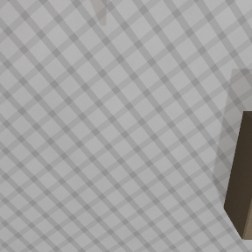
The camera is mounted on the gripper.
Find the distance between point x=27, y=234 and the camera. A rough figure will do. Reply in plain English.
Point x=27, y=234 appears at a camera distance of 0.25 metres.
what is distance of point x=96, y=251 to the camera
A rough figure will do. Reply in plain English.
The depth of point x=96, y=251 is 0.26 metres.
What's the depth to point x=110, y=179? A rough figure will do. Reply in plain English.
The camera's distance to point x=110, y=179 comes out to 0.24 metres.
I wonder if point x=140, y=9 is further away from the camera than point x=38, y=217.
Nope
